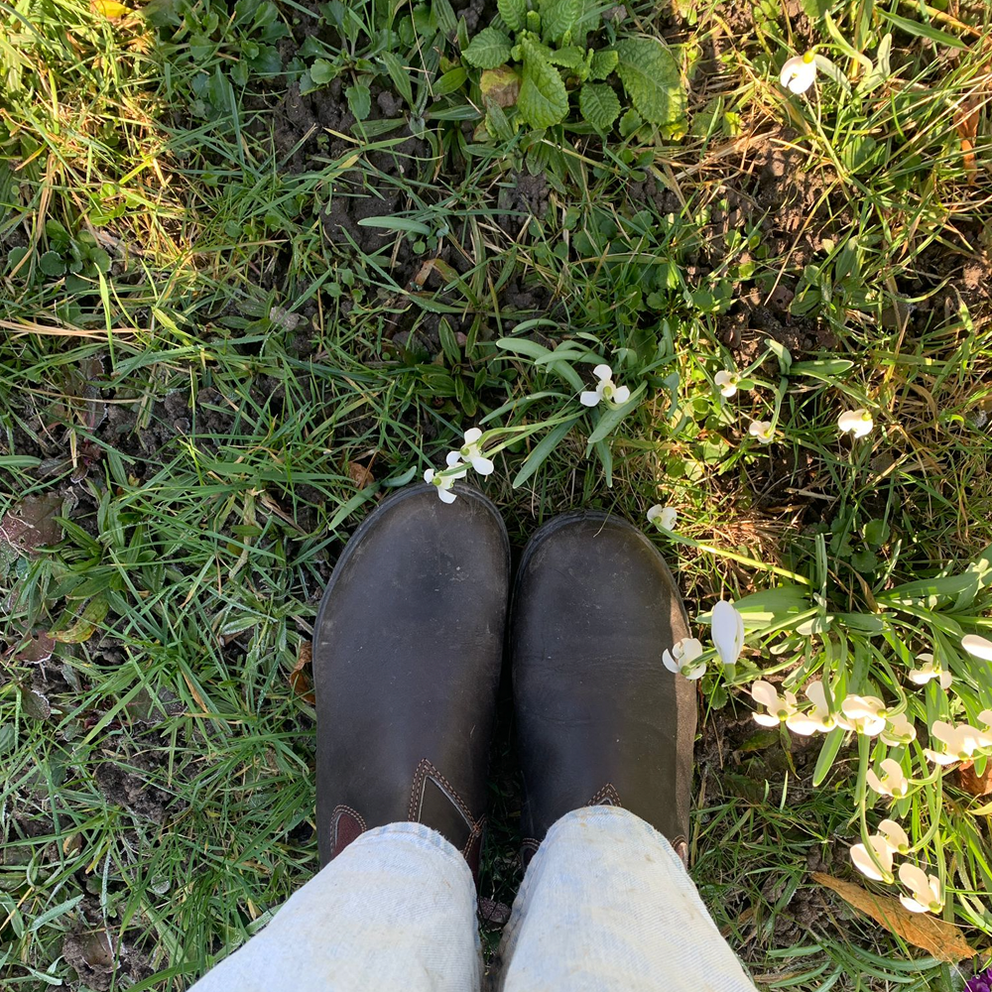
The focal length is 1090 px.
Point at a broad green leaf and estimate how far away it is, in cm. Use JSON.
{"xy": [541, 90], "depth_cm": 60.5}
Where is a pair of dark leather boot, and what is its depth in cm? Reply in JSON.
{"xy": [453, 663], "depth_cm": 63.7}
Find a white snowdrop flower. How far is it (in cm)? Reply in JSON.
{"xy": [727, 632], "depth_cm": 48.7}
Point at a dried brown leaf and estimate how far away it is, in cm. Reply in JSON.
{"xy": [904, 921], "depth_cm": 63.5}
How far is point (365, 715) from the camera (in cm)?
62.9
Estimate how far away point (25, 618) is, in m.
0.671
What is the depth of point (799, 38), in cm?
62.4
